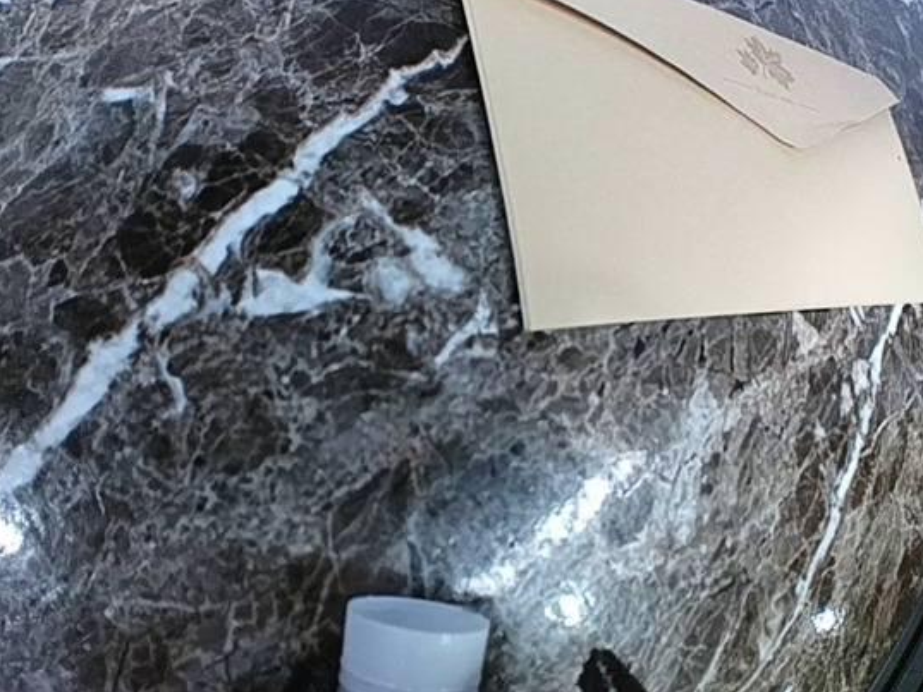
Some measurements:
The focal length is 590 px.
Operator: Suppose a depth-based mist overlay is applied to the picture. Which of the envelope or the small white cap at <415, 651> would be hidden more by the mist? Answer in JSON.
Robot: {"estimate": "the envelope"}
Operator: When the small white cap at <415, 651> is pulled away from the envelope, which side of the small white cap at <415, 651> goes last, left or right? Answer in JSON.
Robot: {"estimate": "right"}
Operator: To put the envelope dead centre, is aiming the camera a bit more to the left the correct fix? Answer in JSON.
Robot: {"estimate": "no"}
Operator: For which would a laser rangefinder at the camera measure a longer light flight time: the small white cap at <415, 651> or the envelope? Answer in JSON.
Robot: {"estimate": "the envelope"}
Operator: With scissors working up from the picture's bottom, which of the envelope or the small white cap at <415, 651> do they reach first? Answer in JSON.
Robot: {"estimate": "the small white cap"}
